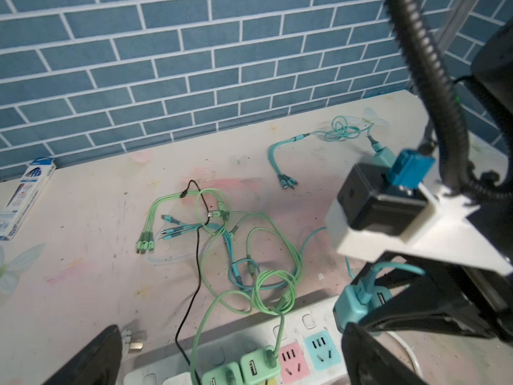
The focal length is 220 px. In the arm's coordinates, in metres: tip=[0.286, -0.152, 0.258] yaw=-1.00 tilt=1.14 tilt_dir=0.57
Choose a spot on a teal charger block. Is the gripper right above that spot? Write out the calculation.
Teal charger block: at (228, 369)
Where the gripper would land: (227, 370)
Offset right in the image ~ 0.001 m
Offset up in the image ~ 0.002 m
Image right, in the arm's axes = (cos(yaw), sin(yaw)) = (cos(-1.00), sin(-1.00)) = (0.540, -0.841)
Image up, in the arm's axes = (-sin(yaw), cos(yaw)) = (0.841, 0.540)
Move = offset right * image right + offset up * image up = 0.001 * (0.540, -0.841) + 0.002 * (0.841, 0.540) = (0.002, 0.000) m
Goal = tip + move = (0.286, -0.152) + (0.002, 0.000) = (0.288, -0.152) m
Length of the move = sqrt(0.002**2 + 0.000**2) = 0.002 m
Lined up (within 0.02 m)? 0.002 < 0.02, so yes
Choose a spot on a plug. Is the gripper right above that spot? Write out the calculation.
Plug: at (259, 363)
Where the gripper would land: (227, 370)
Offset right in the image ~ 0.033 m
Offset up in the image ~ 0.006 m
Image right, in the arm's axes = (cos(yaw), sin(yaw)) = (cos(-1.00), sin(-1.00)) = (0.540, -0.841)
Image up, in the arm's axes = (-sin(yaw), cos(yaw)) = (0.841, 0.540)
Move = offset right * image right + offset up * image up = 0.033 * (0.540, -0.841) + 0.006 * (0.841, 0.540) = (0.023, -0.025) m
Goal = tip + move = (0.286, -0.152) + (0.023, -0.025) = (0.309, -0.177) m
Length of the move = sqrt(0.023**2 + (-0.025)**2) = 0.034 m
Lined up (within 0.02 m)? 0.034 >= 0.02, so no
